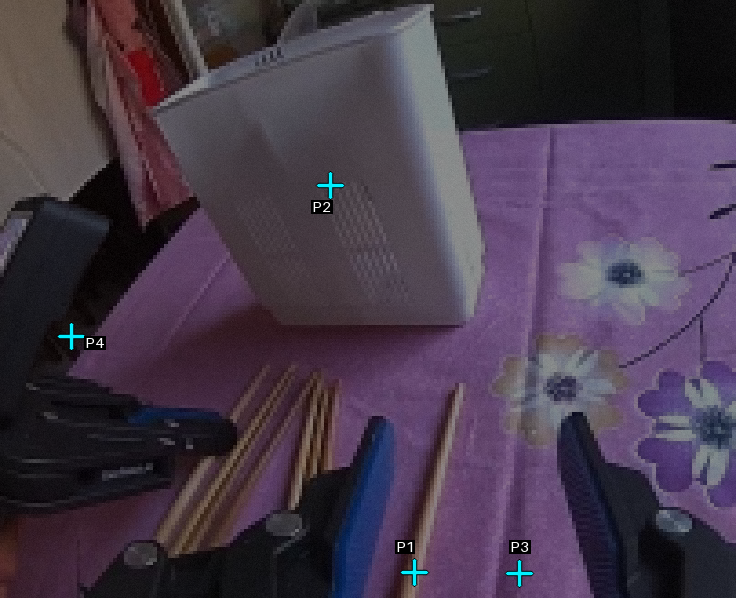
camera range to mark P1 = 6.6 inches
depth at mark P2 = 8.6 inches
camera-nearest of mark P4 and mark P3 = mark P3
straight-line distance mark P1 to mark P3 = 1.6 inches
